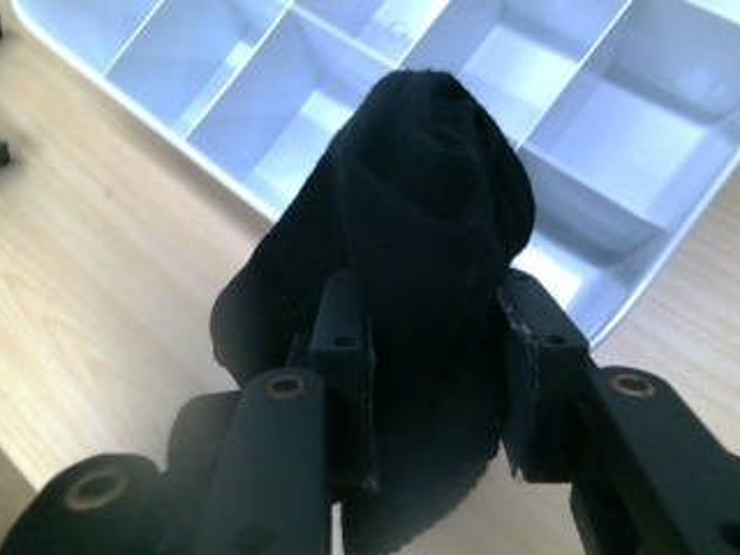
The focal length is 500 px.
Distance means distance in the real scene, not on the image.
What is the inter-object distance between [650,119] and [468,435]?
210mm

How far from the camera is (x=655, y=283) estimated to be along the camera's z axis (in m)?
0.223

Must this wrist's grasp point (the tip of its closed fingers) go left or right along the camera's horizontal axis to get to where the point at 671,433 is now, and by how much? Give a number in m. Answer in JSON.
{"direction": "right", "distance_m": 0.024}

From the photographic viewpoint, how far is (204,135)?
0.779 feet

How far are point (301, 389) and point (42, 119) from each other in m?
0.345

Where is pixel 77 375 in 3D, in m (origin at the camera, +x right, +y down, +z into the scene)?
(-0.166, 0.056, 0.288)

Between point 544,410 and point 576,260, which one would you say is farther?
point 576,260

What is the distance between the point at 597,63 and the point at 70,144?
303 mm

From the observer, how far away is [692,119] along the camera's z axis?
0.222m

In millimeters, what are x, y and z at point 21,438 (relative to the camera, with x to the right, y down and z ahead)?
(-200, 93, 291)

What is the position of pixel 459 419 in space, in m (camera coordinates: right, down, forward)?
(0.016, 0.025, 0.088)

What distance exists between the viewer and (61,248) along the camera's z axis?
305 millimetres

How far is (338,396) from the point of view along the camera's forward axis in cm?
7.5

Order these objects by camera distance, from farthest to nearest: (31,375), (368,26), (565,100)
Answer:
(31,375) → (368,26) → (565,100)

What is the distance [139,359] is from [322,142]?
0.156 metres

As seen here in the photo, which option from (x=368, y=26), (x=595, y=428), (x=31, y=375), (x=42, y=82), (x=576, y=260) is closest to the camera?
(x=595, y=428)

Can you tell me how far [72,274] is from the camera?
30.0 centimetres

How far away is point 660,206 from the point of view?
8.66 inches

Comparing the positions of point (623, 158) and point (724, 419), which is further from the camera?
point (623, 158)

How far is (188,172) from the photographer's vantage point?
29.1cm

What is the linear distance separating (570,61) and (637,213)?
109 mm

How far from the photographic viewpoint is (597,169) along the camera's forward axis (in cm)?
23.4

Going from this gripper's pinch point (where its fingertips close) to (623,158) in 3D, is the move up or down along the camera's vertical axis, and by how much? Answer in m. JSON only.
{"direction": "up", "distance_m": 0.064}

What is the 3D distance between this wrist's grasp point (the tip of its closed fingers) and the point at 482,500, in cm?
15.2

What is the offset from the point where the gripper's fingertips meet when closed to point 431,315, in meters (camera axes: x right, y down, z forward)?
(-0.002, -0.002, -0.030)

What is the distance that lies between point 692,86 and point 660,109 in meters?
0.024

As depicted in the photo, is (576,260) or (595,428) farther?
(576,260)
